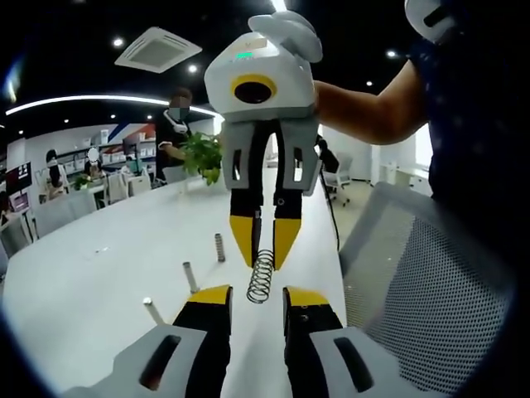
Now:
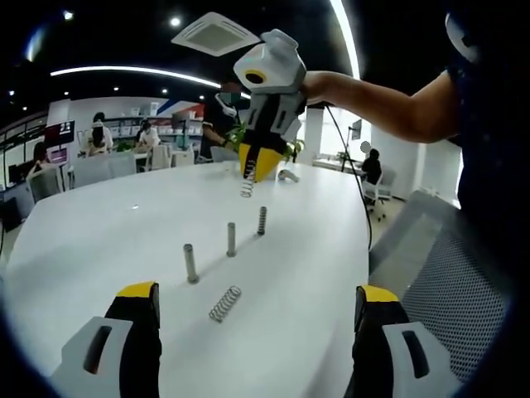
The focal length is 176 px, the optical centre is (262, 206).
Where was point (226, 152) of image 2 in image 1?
[177, 171]
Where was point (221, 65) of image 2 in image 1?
[165, 81]
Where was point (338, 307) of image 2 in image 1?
hidden
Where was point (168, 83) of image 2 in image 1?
[116, 107]
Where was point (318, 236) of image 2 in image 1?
hidden
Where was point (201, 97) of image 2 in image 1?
[149, 117]
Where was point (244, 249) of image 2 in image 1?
[209, 281]
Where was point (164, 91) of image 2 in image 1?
[112, 116]
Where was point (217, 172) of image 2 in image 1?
[172, 195]
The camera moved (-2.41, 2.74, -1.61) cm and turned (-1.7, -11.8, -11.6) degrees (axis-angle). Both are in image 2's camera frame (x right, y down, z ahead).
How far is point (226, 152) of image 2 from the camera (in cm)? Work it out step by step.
Match in image 1: (177, 171)
Lens distortion: too large to triangulate
Depth by eye ≈ 145.6 cm
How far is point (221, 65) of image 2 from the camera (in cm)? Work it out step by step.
Match in image 1: (165, 81)
Lens distortion: too large to triangulate
Depth by eye ≈ 310.6 cm
